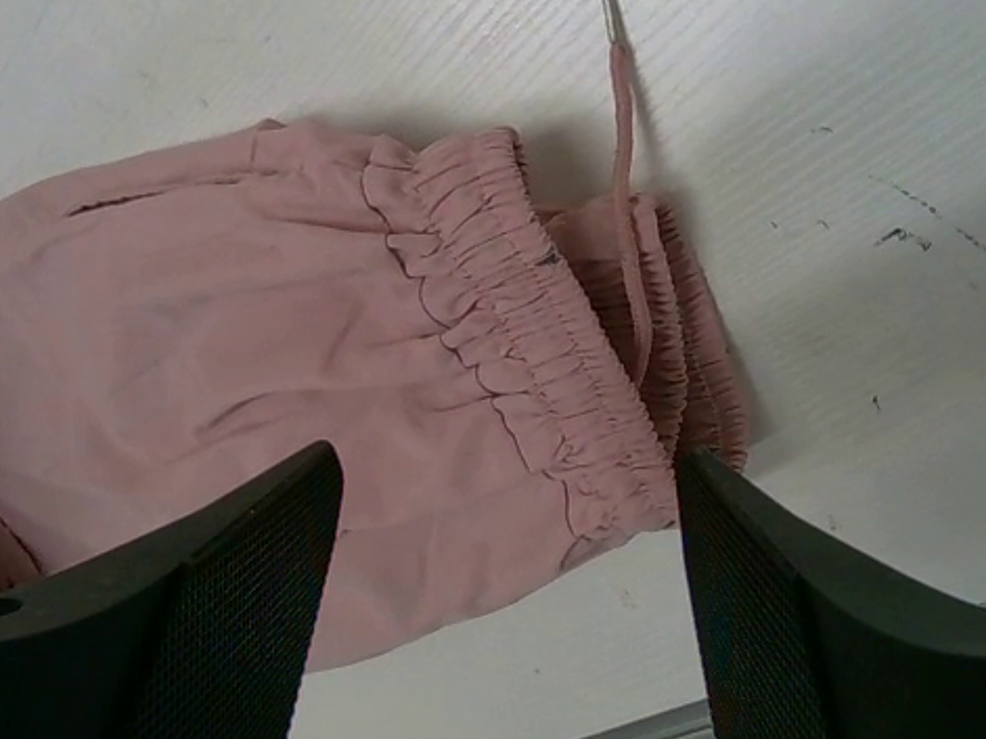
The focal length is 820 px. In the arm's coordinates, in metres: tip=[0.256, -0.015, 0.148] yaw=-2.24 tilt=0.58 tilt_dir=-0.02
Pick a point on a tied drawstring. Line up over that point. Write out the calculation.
Tied drawstring: at (620, 59)
Spot straight below the gripper: (666, 265)
Offset right in the image ≈ -0.022 m
Offset up in the image ≈ 0.058 m
Image right, in the arm's axes = (cos(yaw), sin(yaw)) = (cos(-2.24), sin(-2.24)) = (-0.620, -0.784)
Image up, in the arm's axes = (-sin(yaw), cos(yaw)) = (0.784, -0.620)
Move = offset right · image right + offset up · image up = -0.022 · (-0.620, -0.784) + 0.058 · (0.784, -0.620) = (0.059, -0.019) m
New position = tip + move = (0.256, -0.015) + (0.059, -0.019) = (0.315, -0.034) m
Length of the move = √(0.059² + (-0.019)²) = 0.062 m
Lined up before the move (within 0.02 m)? 0.062 ≥ 0.02, so no
